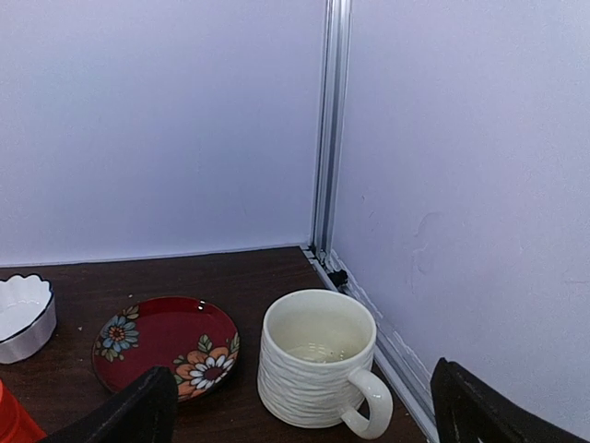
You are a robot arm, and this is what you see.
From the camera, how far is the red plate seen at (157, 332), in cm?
The depth is 30.6 centimeters.
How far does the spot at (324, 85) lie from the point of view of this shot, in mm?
It's roughly 474 millimeters from the lens.
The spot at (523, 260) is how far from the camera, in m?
Its depth is about 0.199 meters.
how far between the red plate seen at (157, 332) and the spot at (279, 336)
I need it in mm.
Straight line: 150 millimeters.
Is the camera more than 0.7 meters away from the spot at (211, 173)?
Nope
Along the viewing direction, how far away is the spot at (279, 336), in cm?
Depth: 25.7 centimeters.
